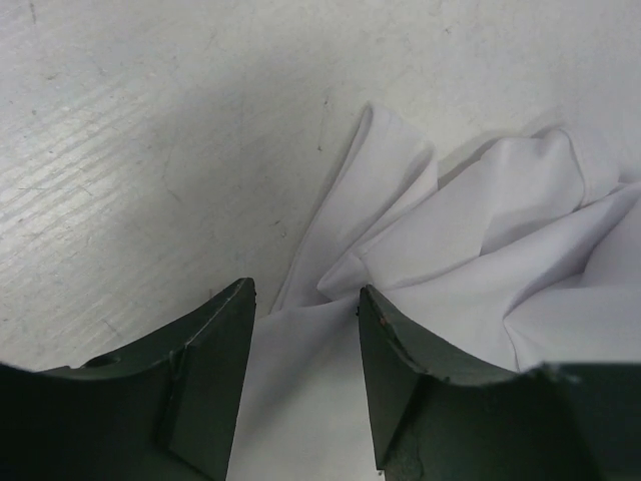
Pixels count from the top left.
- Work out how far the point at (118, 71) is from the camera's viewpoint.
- The z-distance from the camera to the point at (118, 71) is 12.6 cm.
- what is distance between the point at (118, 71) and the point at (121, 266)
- The distance separating the point at (118, 71) and the point at (121, 266) is roughly 6.4 cm.
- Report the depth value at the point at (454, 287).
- Relative to the camera, the point at (454, 287) sits at a depth of 16.5 cm.
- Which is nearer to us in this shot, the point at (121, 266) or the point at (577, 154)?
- From the camera's viewpoint, the closer of the point at (121, 266) and the point at (577, 154) is the point at (121, 266).
